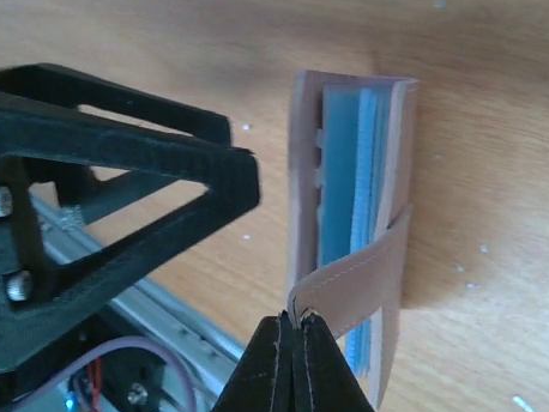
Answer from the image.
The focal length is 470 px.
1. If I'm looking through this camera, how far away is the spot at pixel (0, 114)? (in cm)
Depth: 9.8 centimeters.
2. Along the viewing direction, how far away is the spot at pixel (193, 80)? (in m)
About 0.269 meters.
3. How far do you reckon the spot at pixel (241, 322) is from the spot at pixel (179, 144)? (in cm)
Just about 18.4 centimeters.
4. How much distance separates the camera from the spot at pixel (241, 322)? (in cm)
The depth is 28.2 centimeters.
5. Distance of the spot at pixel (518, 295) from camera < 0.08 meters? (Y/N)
N
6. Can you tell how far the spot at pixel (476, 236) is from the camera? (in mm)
Roughly 187 millimeters from the viewpoint.
